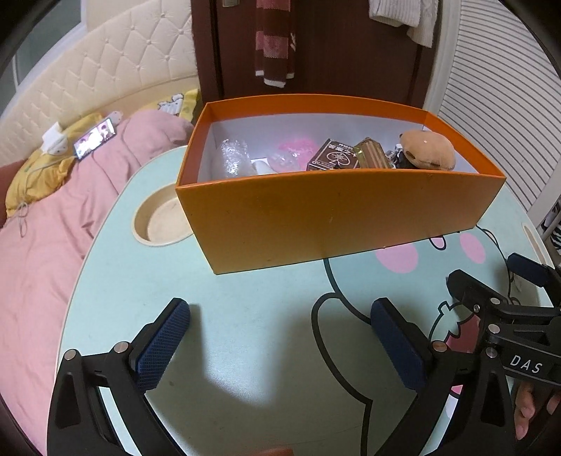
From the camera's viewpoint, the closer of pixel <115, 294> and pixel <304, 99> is pixel <115, 294>.
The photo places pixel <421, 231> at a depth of 13 centimeters.
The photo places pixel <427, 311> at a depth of 10 centimeters.
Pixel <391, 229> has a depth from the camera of 12 centimeters.
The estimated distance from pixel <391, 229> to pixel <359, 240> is 2 centimeters.
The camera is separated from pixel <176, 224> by 17 centimeters.
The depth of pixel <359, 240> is 12 centimeters.
